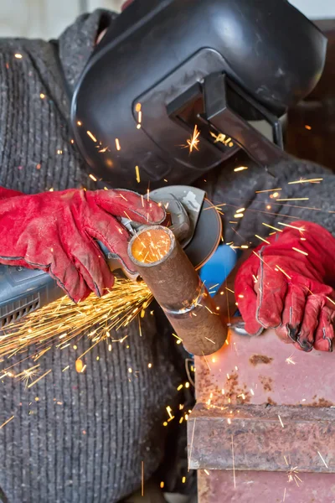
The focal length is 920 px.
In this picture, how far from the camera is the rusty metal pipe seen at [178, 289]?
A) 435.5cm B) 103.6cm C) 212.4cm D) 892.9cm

B) 103.6cm

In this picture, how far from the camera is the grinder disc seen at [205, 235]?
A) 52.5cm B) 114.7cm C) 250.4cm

B) 114.7cm

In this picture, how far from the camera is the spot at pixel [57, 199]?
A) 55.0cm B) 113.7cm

B) 113.7cm

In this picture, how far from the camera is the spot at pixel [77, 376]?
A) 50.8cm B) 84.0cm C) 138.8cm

C) 138.8cm

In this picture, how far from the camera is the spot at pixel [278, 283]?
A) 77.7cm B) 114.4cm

B) 114.4cm

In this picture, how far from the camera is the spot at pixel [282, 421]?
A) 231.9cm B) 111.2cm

B) 111.2cm

